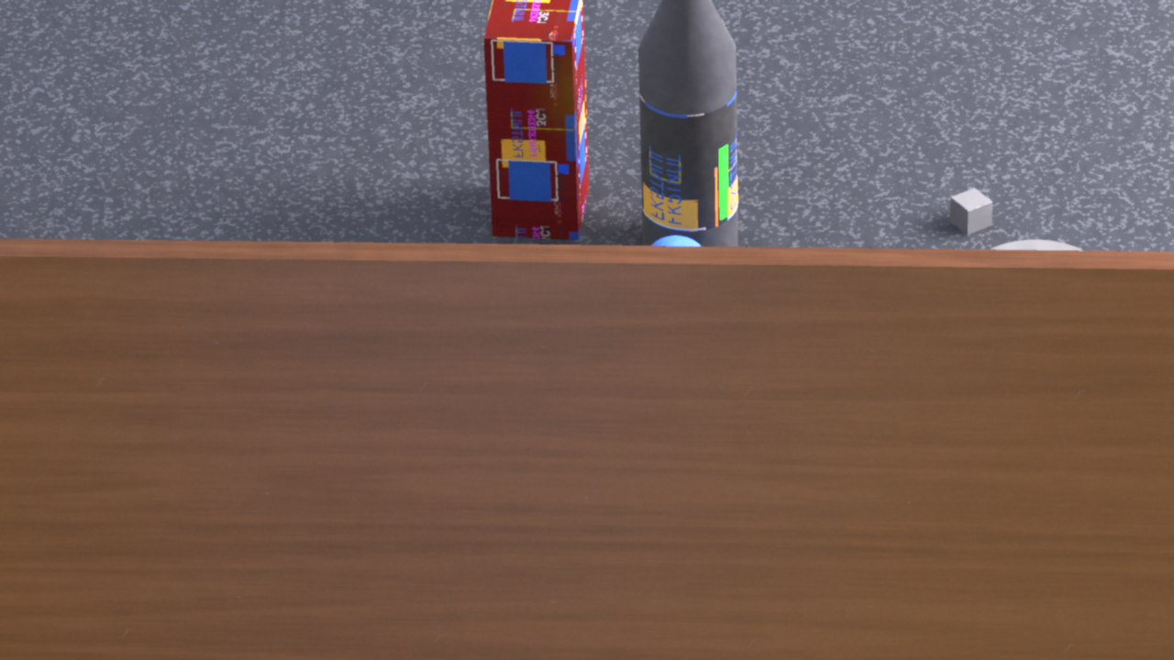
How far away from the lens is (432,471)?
135.01 inches

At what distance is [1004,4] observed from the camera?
4367 mm

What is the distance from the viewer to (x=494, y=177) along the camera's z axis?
4.072 meters

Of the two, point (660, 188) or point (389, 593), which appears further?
point (660, 188)

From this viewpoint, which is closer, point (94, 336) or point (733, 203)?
point (94, 336)

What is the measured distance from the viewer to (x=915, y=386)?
3.365 m

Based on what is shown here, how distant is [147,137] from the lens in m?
4.235

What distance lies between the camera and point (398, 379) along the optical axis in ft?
11.106

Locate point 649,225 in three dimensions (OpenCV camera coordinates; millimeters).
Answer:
(50, -82, 4055)

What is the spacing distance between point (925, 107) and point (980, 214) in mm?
182

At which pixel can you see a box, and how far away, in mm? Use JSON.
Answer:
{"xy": [537, 117], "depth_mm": 4034}

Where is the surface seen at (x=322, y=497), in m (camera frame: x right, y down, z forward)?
(-0.178, 0.113, 3.447)

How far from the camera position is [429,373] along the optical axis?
11.092 feet

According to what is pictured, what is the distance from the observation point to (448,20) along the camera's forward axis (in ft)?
14.332

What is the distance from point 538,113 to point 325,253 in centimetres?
71.7

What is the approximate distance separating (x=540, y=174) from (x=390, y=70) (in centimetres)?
29.1

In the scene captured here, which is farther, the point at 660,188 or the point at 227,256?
the point at 660,188

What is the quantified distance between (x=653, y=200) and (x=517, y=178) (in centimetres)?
11.5
